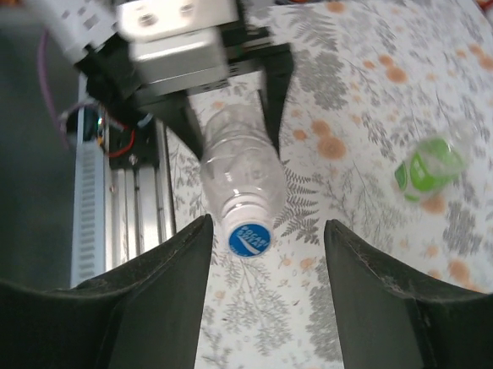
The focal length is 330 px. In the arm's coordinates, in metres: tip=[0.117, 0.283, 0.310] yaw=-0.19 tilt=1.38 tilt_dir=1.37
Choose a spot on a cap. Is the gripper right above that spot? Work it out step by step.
Cap: pixel (249, 239)
Where the gripper would land: (262, 258)
Error right in the image ≈ -0.008 m
Error up in the image ≈ 0.008 m
Image right, in the arm's axes = (cos(yaw), sin(yaw)) = (cos(-0.19), sin(-0.19)) = (0.982, -0.189)
Image up, in the arm's axes = (-sin(yaw), cos(yaw)) = (0.189, 0.982)
Move = error right * image right + error up * image up = -0.008 * (0.982, -0.189) + 0.008 * (0.189, 0.982) = (-0.006, 0.009) m
Goal = tip + move = (0.117, 0.283) + (-0.006, 0.009) = (0.111, 0.292) m
Length of the move = sqrt((-0.006)^2 + 0.009^2) = 0.011 m
Lined up (within 0.02 m)? 0.011 < 0.02, so yes
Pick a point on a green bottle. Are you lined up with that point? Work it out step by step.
Green bottle: pixel (431, 162)
Where the gripper would land: (262, 258)
Error right in the image ≈ 0.213 m
Error up in the image ≈ 0.167 m
Image right, in the arm's axes = (cos(yaw), sin(yaw)) = (cos(-0.19), sin(-0.19)) = (0.982, -0.189)
Image up, in the arm's axes = (-sin(yaw), cos(yaw)) = (0.189, 0.982)
Move = error right * image right + error up * image up = 0.213 * (0.982, -0.189) + 0.167 * (0.189, 0.982) = (0.241, 0.124) m
Goal = tip + move = (0.117, 0.283) + (0.241, 0.124) = (0.358, 0.407) m
Length of the move = sqrt(0.241^2 + 0.124^2) = 0.271 m
Lined up (within 0.02 m)? 0.271 >= 0.02, so no
